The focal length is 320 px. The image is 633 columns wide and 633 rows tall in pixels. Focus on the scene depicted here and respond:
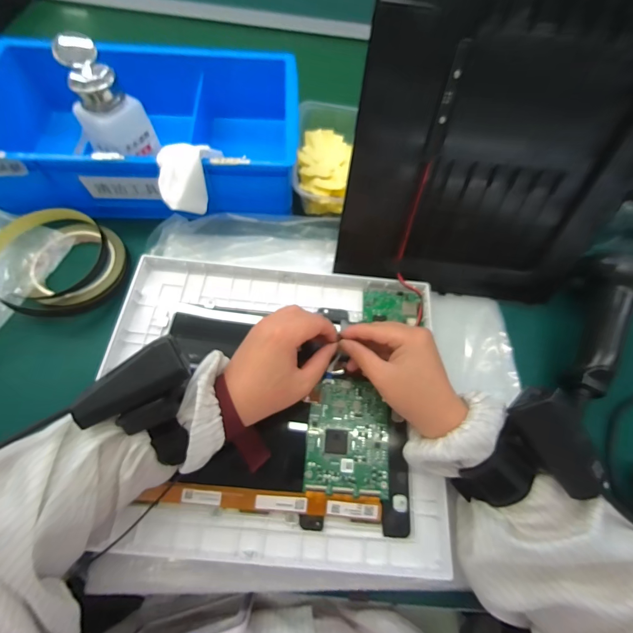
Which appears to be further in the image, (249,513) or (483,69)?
(249,513)

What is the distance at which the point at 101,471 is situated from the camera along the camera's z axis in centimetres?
20.6

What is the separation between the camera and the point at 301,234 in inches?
14.76

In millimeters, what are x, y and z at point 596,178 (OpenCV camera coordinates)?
(235, -116, 266)

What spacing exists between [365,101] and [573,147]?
170mm

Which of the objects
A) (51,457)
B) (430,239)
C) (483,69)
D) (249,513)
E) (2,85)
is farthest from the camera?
(2,85)

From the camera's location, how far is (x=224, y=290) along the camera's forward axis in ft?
1.096

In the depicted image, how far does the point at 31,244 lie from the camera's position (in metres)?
0.340

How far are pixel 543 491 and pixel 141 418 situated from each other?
0.280m

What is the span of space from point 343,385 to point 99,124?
33.1 cm

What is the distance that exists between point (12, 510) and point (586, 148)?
0.466 metres

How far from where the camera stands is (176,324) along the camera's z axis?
0.317 m

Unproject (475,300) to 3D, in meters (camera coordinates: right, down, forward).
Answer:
(0.177, -0.018, 0.353)

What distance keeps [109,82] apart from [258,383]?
0.971 feet

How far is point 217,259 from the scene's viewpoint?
1.137 feet

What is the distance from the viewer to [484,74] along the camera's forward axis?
0.731 feet

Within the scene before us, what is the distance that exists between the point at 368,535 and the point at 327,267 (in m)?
0.252

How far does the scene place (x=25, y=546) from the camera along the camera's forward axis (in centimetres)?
17.7

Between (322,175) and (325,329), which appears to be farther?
(322,175)

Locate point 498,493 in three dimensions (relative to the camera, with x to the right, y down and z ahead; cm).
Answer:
(13.1, 12.8, 22.9)

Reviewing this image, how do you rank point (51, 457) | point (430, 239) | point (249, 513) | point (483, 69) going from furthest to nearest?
1. point (430, 239)
2. point (249, 513)
3. point (483, 69)
4. point (51, 457)

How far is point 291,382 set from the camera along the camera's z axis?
0.792ft

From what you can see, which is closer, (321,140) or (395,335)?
(395,335)
